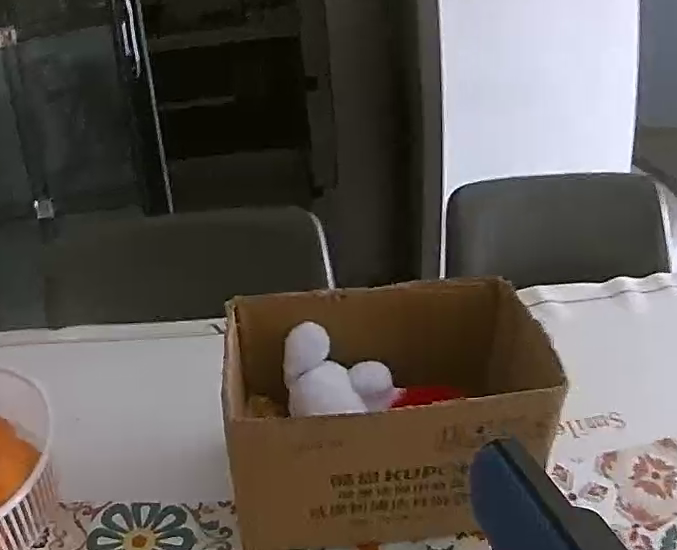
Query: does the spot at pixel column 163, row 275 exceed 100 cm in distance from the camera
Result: no
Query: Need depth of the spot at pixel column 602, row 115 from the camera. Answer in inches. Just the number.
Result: 62.0
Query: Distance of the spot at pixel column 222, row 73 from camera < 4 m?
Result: yes
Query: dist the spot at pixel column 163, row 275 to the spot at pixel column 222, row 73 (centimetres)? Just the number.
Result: 138.0
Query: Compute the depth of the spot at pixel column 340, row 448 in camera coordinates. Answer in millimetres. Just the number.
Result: 393
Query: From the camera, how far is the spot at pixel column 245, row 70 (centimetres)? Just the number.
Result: 197.3
